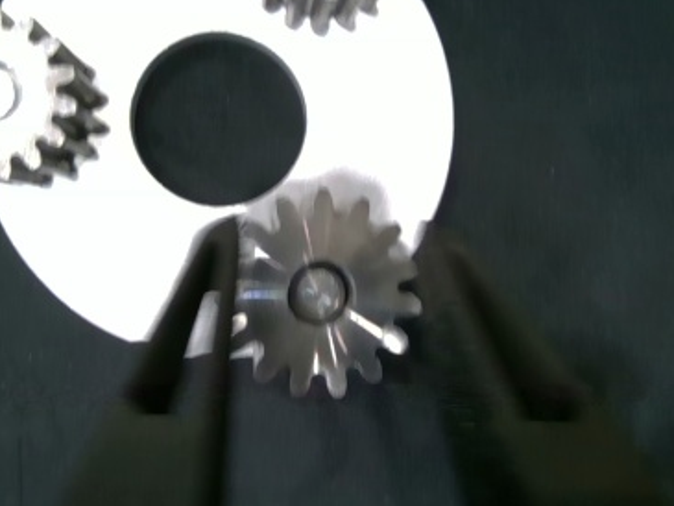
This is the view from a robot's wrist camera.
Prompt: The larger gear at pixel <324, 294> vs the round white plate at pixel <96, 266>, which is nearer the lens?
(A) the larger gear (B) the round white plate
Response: A

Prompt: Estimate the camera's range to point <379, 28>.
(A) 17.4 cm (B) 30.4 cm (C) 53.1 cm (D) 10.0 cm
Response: A

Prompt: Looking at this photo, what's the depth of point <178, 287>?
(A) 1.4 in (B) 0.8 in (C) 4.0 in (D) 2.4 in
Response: C

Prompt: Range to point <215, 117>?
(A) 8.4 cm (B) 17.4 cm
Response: B

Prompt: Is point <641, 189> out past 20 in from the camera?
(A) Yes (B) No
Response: B

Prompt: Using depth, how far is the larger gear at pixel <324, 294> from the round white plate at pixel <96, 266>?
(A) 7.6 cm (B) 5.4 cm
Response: A

